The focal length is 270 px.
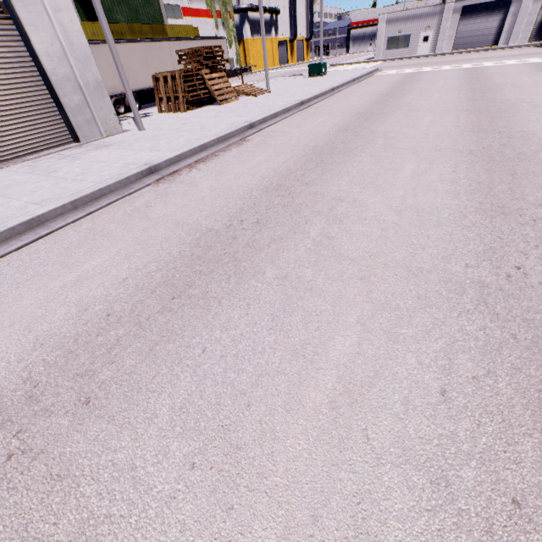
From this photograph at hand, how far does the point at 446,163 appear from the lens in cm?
580

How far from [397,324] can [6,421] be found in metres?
3.53

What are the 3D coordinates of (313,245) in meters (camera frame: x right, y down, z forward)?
(0.61, -0.37, 3.85)

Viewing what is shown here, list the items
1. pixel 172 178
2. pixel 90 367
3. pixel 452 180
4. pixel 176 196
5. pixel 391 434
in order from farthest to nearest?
pixel 172 178, pixel 176 196, pixel 452 180, pixel 90 367, pixel 391 434

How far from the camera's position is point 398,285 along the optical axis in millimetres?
3045

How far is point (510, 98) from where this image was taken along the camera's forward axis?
10266mm

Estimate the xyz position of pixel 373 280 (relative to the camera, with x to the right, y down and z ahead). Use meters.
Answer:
(1.19, 0.11, 3.15)

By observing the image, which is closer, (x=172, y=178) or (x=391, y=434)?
(x=391, y=434)

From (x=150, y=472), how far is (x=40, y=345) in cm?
200

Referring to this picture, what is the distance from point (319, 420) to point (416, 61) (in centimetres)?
4281

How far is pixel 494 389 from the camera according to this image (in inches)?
81.3

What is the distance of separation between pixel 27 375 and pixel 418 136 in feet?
30.8

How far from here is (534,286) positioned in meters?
2.83

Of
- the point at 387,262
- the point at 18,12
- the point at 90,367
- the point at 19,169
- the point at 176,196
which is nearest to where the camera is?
the point at 90,367

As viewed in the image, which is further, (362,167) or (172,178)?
(172,178)

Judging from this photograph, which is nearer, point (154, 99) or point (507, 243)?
point (507, 243)

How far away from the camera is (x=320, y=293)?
3074 millimetres

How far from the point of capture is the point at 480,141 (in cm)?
666

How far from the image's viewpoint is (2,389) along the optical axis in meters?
2.50

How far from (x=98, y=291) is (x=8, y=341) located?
3.22ft

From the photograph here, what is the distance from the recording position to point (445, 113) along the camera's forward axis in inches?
373

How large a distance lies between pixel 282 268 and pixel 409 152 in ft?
17.2

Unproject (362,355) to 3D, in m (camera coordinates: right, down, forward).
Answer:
(0.81, 0.75, 2.41)
